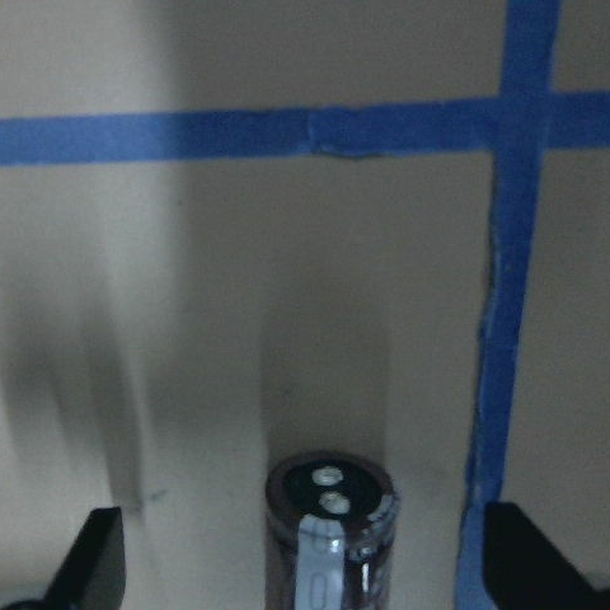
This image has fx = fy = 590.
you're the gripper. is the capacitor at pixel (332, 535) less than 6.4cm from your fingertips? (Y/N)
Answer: Y.
